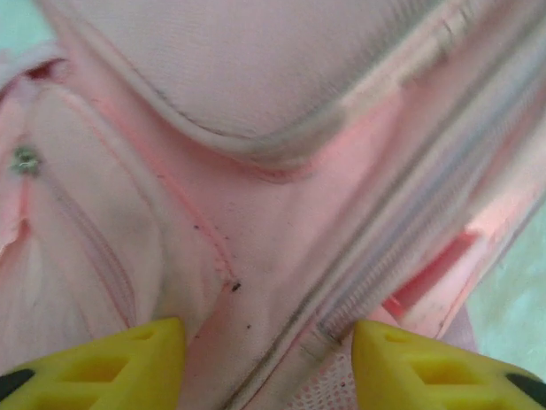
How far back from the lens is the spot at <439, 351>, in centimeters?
About 7.3 cm.
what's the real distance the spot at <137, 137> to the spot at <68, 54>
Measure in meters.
About 0.052 m.
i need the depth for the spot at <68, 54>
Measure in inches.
About 5.7 in.
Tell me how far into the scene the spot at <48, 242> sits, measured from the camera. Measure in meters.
About 0.145 m.
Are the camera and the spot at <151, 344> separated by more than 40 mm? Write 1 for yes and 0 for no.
1
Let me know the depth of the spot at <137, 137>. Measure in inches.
About 5.3 in.
